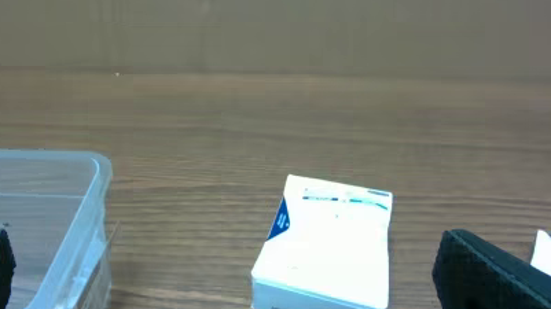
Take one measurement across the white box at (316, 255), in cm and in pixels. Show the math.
True size ≈ 7.8 cm
Opposite edges: (263, 246), (388, 268)
Apparent size = sqrt((388 - 263)^2 + (268 - 246)^2) = 127 px
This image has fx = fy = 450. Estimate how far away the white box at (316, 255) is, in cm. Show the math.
Distance = focal length * true size / apparent size = 450 * 7.8 / 127 = 27.6 cm
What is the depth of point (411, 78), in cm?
61.2
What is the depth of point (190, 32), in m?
0.639
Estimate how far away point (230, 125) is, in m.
0.514
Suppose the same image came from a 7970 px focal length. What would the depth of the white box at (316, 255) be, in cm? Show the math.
Distance = focal length * true size / apparent size = 7970 * 7.8 / 127 = 489.5 cm
